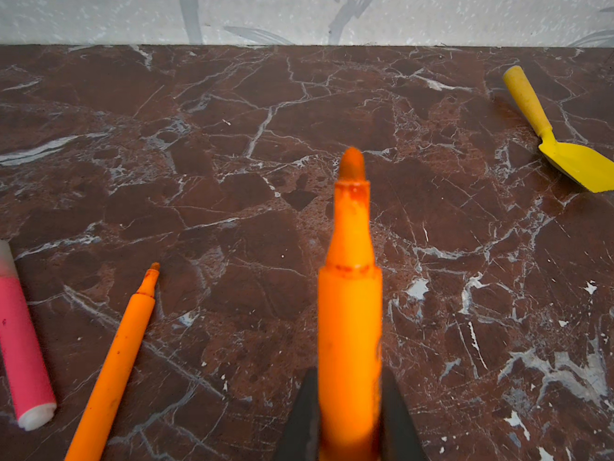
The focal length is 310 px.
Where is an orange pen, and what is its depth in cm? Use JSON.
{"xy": [348, 371], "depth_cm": 6.8}
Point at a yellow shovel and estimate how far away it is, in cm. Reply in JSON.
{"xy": [577, 160], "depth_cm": 36.2}
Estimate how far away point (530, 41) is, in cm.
58.5
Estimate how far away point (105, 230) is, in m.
0.250
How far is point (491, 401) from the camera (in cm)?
21.2
